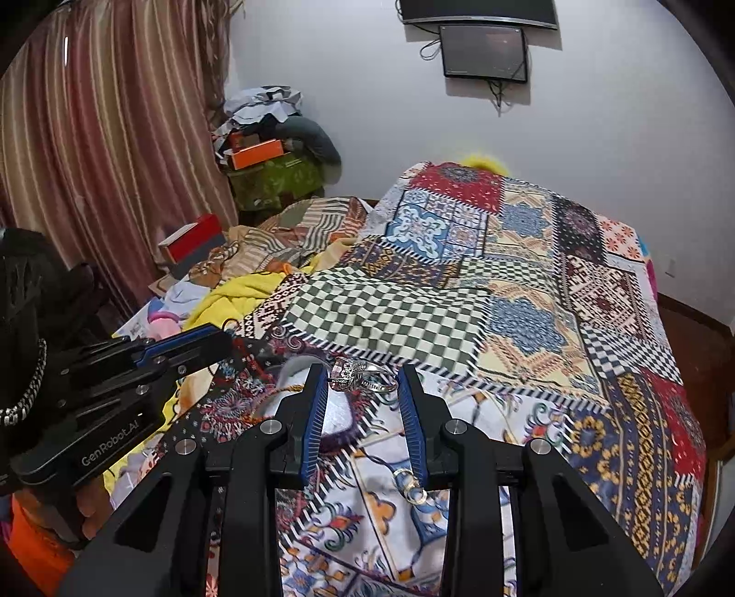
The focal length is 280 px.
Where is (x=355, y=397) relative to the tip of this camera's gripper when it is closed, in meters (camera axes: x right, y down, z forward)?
(-0.004, 0.061, 0.157)

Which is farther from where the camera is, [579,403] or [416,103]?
[416,103]

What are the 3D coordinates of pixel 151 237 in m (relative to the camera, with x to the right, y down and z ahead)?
(-1.245, -0.399, 1.350)

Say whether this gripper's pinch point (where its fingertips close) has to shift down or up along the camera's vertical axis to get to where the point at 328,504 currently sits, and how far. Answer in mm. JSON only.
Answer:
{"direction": "down", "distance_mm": 137}

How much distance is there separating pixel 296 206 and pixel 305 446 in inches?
47.58

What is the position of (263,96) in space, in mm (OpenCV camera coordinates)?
(-540, -1184, 1234)

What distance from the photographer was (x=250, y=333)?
14.49 inches

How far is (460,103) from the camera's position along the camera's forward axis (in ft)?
3.47

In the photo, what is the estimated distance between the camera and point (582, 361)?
0.919 feet

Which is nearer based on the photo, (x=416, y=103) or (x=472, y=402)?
(x=472, y=402)

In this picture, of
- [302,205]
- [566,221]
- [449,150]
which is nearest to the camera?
[566,221]

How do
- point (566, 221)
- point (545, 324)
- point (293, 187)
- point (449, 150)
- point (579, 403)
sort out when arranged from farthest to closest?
point (293, 187)
point (449, 150)
point (566, 221)
point (545, 324)
point (579, 403)

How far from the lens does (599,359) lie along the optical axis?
27.7cm

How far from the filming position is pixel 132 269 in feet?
4.15

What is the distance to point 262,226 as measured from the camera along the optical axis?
3.747 feet

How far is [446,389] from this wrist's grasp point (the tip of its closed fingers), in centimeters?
15.4

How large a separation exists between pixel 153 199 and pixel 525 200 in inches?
72.32

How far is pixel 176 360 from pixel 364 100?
1633 millimetres

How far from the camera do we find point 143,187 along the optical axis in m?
1.21

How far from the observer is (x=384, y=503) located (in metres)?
0.20

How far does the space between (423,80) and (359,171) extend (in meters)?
0.70

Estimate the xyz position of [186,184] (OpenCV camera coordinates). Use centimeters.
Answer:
(-106.0, -73.8, 141.1)

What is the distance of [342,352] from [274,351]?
8.1 centimetres

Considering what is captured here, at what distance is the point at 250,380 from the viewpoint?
305 mm

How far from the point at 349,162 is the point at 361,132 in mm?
225

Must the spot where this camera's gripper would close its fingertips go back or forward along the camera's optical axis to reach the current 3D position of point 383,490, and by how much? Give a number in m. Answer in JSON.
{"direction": "forward", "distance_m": 0.078}

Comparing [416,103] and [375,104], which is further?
[375,104]
